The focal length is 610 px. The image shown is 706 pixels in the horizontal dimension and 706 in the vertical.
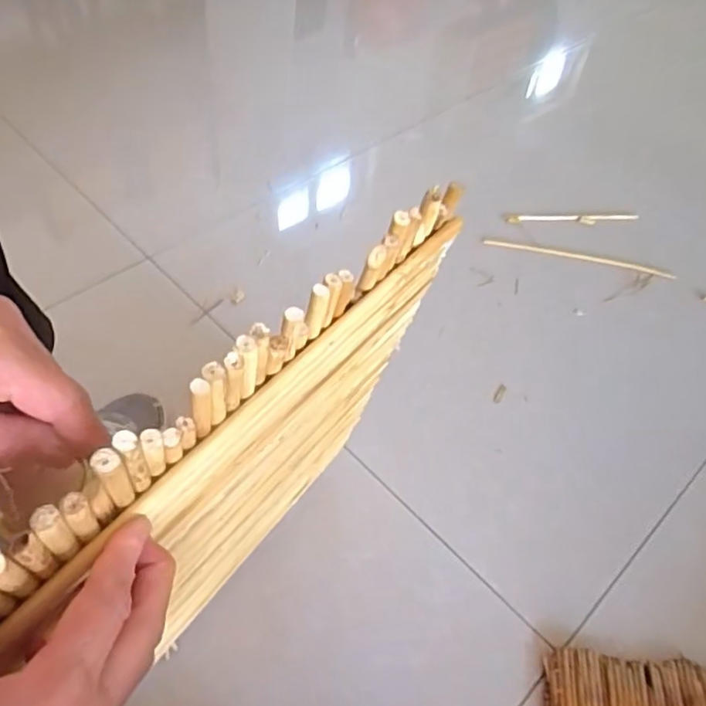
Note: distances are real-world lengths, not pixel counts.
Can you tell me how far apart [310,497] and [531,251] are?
611 mm

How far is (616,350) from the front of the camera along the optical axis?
3.089 feet

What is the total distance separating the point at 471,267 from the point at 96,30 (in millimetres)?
1882

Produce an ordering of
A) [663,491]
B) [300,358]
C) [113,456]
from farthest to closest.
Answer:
[663,491]
[300,358]
[113,456]

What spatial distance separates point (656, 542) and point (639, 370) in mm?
273

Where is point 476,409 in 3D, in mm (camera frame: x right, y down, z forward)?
(172, 79, 846)

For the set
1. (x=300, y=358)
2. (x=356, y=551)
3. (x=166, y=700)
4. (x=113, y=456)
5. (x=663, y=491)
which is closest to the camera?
(x=113, y=456)

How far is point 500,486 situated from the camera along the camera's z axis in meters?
0.783

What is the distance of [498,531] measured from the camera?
2.444 feet

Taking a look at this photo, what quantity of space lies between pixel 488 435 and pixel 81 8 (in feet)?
7.115

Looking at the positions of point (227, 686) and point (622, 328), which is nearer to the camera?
point (227, 686)

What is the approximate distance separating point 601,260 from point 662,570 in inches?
21.44

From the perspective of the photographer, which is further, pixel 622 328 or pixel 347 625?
pixel 622 328

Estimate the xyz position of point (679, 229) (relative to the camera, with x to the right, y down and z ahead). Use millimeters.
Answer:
(589, -222, 1099)

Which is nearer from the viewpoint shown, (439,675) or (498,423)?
(439,675)

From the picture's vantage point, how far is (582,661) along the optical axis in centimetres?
64.2

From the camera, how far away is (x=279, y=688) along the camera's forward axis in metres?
0.624

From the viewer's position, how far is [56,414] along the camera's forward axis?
0.864ft

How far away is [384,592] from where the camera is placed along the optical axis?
685 millimetres

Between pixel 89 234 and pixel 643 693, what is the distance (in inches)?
87.55

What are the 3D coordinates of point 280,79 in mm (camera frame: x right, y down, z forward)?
(-305, -1146, 2548)

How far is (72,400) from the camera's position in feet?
0.867

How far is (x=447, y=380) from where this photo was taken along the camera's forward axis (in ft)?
2.830
